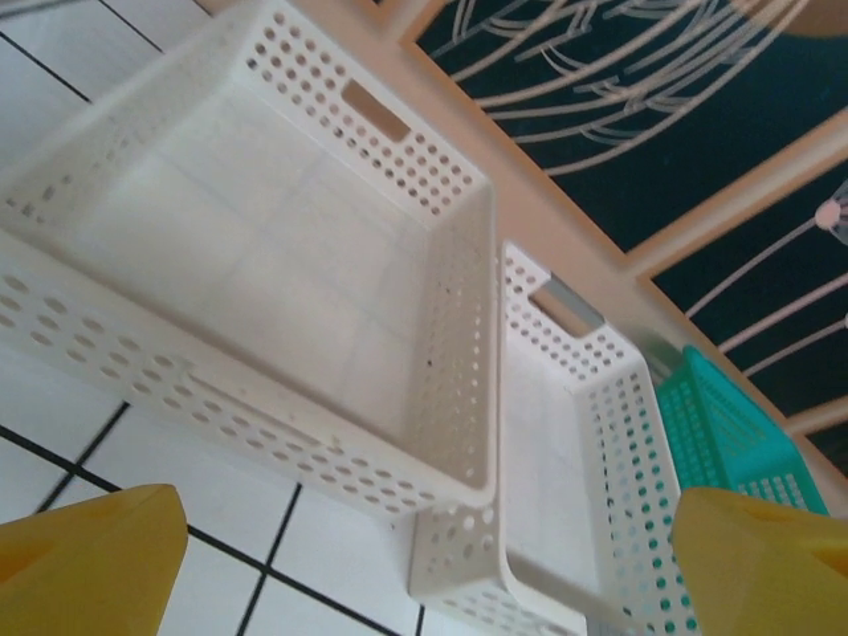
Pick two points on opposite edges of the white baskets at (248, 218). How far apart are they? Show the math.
True span ≈ 25.9 cm
Opposite edges: (61, 131), (495, 332)
Span in pixels = sqrt((495 - 61)^2 + (332 - 131)^2) = 478 px
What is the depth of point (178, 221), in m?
0.33
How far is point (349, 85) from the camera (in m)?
0.45
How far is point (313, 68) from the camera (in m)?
0.44
